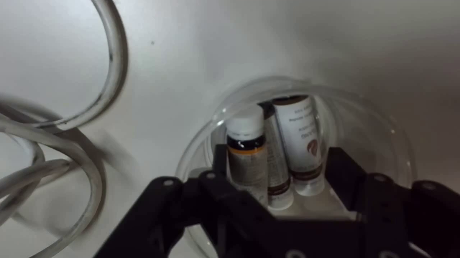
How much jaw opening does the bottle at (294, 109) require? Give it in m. about 0.022 m
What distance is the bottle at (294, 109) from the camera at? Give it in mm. about 158 mm
